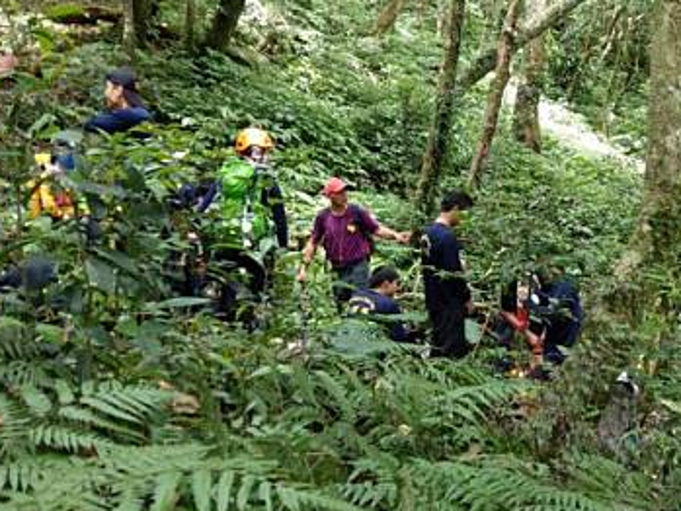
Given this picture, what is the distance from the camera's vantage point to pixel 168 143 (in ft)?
11.9

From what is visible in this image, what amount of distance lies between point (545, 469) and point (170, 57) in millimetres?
10941

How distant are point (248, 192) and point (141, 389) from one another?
3.17m

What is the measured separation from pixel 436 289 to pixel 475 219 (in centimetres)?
247

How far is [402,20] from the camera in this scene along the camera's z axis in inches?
1036

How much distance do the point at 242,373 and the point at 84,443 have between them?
110 cm

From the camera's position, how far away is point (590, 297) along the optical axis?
507cm

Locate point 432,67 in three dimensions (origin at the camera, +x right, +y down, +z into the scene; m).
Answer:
(2.21, -4.55, 20.09)

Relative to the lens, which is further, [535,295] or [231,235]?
[535,295]

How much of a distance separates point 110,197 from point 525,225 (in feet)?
16.2

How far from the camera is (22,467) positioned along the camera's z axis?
81.2 inches

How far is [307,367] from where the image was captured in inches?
139

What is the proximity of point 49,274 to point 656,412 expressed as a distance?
2934 mm

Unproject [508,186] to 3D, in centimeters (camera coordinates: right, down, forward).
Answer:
(253, -104, 1254)

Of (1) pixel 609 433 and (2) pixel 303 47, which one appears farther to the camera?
(2) pixel 303 47

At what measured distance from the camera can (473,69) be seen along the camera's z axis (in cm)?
1253

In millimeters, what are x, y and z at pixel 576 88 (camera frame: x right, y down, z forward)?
(8395, -5931, 29081)

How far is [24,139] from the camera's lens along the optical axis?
3153 millimetres

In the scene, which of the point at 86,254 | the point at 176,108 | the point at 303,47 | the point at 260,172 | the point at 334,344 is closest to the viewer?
the point at 86,254

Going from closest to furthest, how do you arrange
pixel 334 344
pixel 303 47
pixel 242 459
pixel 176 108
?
1. pixel 242 459
2. pixel 334 344
3. pixel 176 108
4. pixel 303 47

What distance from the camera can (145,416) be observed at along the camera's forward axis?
2.68 meters

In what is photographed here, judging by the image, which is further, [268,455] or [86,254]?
[86,254]

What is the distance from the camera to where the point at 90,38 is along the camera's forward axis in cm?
1227
